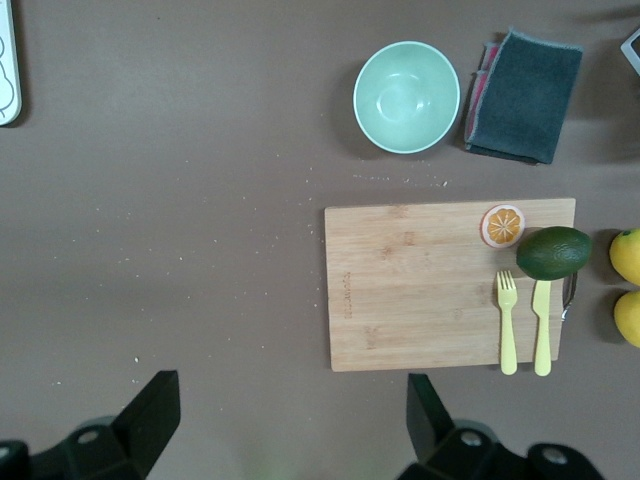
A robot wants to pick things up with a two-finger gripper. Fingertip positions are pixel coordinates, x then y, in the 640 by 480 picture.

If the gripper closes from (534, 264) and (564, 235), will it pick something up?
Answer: No

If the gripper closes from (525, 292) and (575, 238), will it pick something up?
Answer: No

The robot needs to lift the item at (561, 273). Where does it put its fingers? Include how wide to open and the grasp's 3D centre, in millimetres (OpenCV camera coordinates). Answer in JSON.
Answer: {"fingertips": [[531, 283], [568, 220]], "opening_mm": 90, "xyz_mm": [285, 14, 483]}

